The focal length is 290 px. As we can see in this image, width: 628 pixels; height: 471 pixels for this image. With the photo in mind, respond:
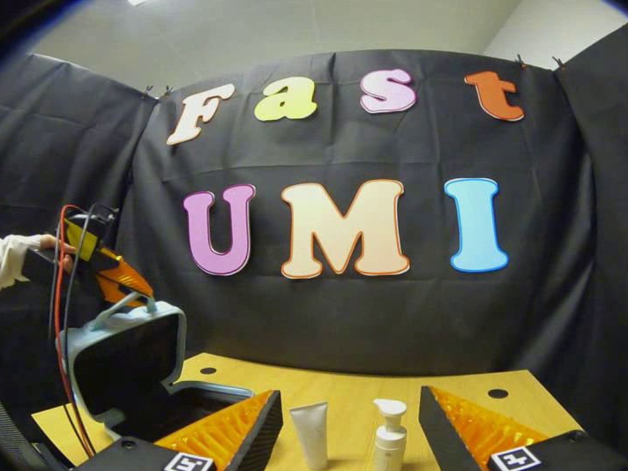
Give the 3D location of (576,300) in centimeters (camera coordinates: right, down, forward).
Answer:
(80.5, 19.8, 56.8)

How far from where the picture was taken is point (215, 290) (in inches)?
35.56

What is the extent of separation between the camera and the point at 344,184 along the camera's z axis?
0.864m

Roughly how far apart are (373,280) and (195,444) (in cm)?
72.7

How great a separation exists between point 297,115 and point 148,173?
0.734 meters

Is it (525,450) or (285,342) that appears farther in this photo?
(285,342)

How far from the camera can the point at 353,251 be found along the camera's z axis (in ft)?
2.618

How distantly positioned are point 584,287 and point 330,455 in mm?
897

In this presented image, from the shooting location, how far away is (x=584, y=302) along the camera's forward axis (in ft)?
1.824

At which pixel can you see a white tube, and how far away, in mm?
(313,435), 334 mm

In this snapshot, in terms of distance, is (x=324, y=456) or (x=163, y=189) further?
(x=163, y=189)

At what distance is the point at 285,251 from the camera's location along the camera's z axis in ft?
2.801

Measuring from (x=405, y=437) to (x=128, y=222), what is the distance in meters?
1.342

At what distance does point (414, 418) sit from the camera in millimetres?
471

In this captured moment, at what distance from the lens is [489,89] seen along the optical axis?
822 mm

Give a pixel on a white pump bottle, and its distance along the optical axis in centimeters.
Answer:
(390, 440), 27.7 centimeters

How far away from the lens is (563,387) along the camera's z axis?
53.2 centimetres

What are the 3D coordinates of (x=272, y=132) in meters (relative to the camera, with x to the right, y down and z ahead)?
(-0.167, -0.444, 1.005)

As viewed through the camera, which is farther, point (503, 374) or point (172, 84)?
point (172, 84)
